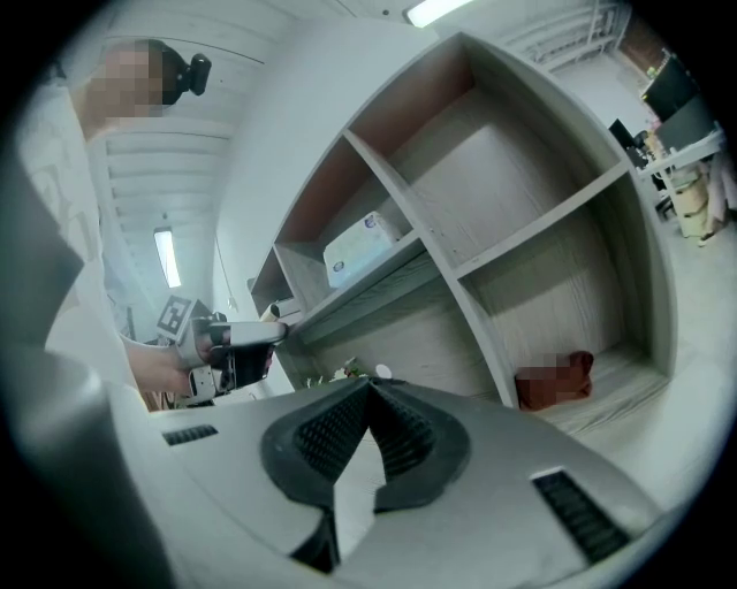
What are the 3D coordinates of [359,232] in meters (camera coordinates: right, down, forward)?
(-0.016, -0.104, 0.300)

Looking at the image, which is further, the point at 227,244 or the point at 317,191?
the point at 227,244

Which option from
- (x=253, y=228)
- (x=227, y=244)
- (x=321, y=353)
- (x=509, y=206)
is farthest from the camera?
(x=227, y=244)

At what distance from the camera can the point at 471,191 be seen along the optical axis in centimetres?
26.0

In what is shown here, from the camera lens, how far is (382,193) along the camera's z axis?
0.35 meters

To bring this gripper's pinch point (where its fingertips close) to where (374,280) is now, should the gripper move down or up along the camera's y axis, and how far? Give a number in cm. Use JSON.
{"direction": "up", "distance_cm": 7.5}

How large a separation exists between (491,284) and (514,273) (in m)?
0.04

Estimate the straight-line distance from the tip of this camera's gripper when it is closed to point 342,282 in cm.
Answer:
20.7

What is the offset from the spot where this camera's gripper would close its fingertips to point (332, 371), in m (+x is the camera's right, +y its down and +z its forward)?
(-0.128, 0.244, 0.497)

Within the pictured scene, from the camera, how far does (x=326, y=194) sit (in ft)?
1.16

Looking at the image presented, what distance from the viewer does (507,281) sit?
10.14 inches

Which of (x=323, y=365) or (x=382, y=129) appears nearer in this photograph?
(x=382, y=129)

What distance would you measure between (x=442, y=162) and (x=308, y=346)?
0.72m

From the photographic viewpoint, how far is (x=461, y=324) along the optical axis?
12.60 inches

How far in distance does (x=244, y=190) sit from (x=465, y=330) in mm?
1228

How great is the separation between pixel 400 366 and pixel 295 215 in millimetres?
449

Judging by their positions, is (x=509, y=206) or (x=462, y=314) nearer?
(x=509, y=206)

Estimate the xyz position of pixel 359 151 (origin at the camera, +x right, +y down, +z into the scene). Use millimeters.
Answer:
(-13, -211, 221)

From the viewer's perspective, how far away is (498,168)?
0.22m

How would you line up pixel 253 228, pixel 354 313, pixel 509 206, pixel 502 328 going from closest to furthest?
pixel 509 206, pixel 502 328, pixel 354 313, pixel 253 228

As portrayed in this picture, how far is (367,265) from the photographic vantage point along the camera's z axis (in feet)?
0.84

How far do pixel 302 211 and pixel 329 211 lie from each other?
79 mm

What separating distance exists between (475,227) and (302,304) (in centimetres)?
39.1

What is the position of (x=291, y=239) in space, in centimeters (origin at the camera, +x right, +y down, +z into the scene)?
(-20.7, -13.8, 43.8)

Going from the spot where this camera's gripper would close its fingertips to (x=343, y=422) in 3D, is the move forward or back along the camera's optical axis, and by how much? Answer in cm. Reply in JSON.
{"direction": "back", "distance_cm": 3.4}

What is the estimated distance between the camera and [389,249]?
229mm

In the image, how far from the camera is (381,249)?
26.1cm
